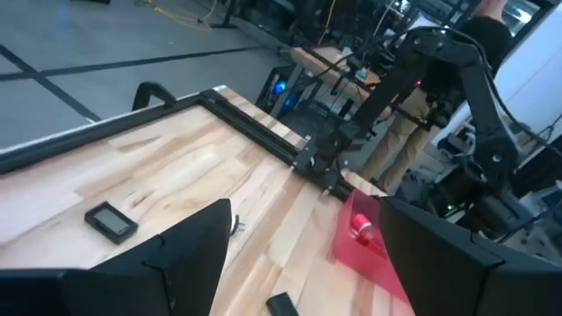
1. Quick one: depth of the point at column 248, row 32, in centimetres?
521.1 cm.
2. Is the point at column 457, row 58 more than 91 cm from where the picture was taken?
Nope.
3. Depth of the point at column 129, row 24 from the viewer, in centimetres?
330.5 cm.
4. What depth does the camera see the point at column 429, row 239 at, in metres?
0.075 m.
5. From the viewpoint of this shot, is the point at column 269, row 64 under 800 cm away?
Yep.
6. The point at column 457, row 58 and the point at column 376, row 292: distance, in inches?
18.2 in.
